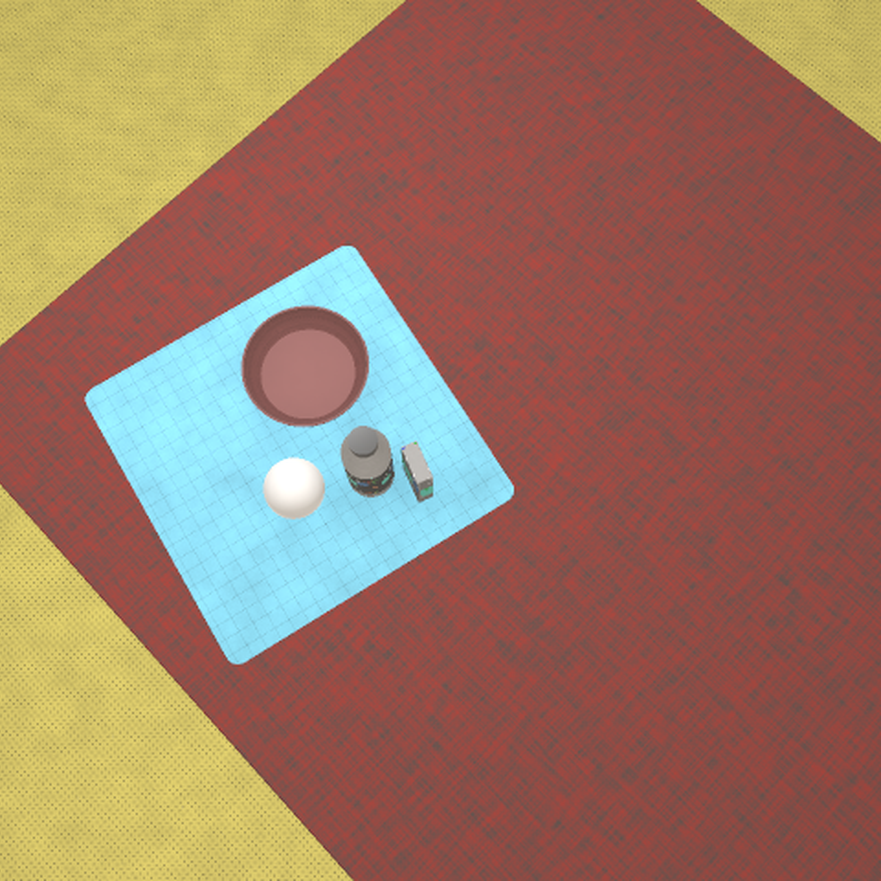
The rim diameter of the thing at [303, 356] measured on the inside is 5 in.
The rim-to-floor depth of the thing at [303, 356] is 1 in.
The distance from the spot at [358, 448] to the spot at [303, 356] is 9 in.
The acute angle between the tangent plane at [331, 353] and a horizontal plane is 0 degrees.
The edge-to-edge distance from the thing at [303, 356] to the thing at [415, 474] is 3 in.
